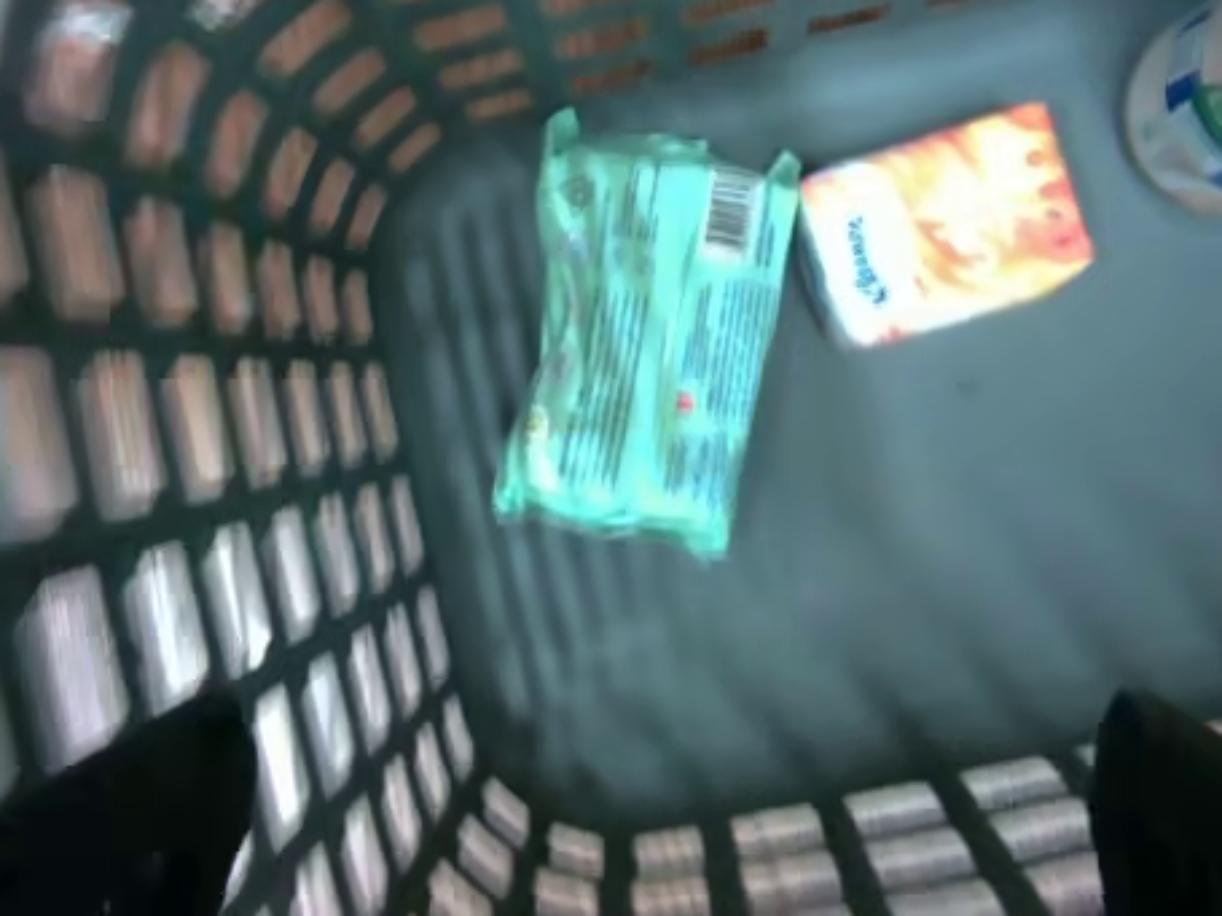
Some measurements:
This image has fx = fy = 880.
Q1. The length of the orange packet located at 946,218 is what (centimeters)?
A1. approximately 7.9 cm

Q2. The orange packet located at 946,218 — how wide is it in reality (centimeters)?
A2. approximately 5.6 cm

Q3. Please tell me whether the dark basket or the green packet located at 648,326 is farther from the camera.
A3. the green packet

